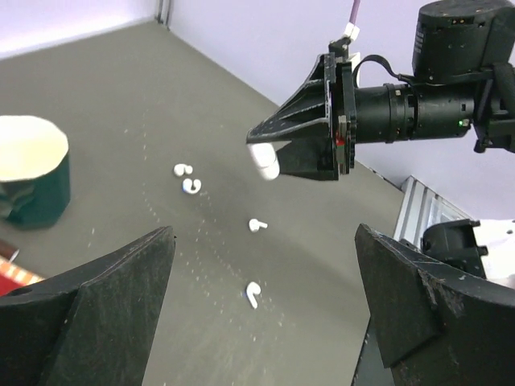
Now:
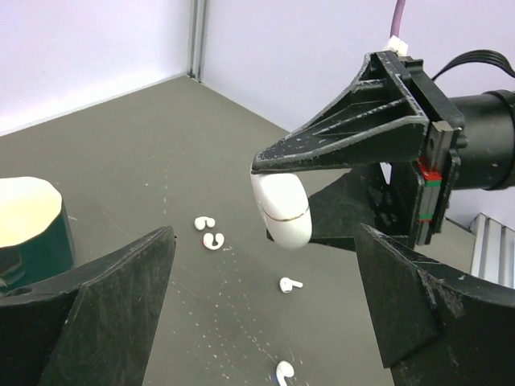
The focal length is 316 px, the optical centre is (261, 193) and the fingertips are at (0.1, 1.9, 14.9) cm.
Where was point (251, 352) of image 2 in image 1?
[226, 276]
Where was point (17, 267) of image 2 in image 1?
[27, 193]
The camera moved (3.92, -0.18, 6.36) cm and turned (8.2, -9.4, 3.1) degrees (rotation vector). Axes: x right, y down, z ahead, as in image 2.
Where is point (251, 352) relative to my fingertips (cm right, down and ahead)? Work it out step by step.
In image 1: (226, 276)
Lens distortion: small
Without the rotation = (226, 276) rotated by (-8.2, 9.4, -3.1) degrees = (284, 327)
Disparity in x = 284 − 251 = 33 px
Pixels from centre = 284 − 261 = 23 px
Depth = (focal length × move right − pixels from centre × move ahead) ÷ disparity = (316 × 3.92 − 23 × 6.36) ÷ 33 = (1238.72 − 146.28) ÷ 33 = 1092.44 ÷ 33 = 33.1 cm
Right of the camera ≈ -1.1 cm
Down from the camera ≈ 16.9 cm
From the fingertips = (right, down, depth) − fingertips = (-1.1, 16.9, 33.1) − (0.1, 1.9, 14.9) = (-1.2, 15.0, 18.2) cm
If I closed now, would that point be between the fingertips? no
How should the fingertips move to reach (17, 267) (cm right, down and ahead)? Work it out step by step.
In image 1: (27, 193)
Lens distortion: small
Without the rotation = (27, 193) rotated by (-8.2, 9.4, -3.1) degrees = (98, 247)
Disparity in x = 98 − 17 = 81 px
Pixels from centre = 98 − 261 = -163 px
Depth = (focal length × move right − pixels from centre × move ahead) ÷ disparity = (316 × 3.92 − (-163) × 6.36) ÷ 81 = (1238.72 − (-1036.68)) ÷ 81 = 2275.4 ÷ 81 = 28.1 cm
Right of the camera ≈ -22.1 cm
Down from the camera ≈ 6.7 cm
From the fingertips = (right, down, depth) − fingertips = (-22.1, 6.7, 28.1) − (0.1, 1.9, 14.9) = (-22.2, 4.8, 13.2) cm
If I closed now, would that point be between the fingertips? no
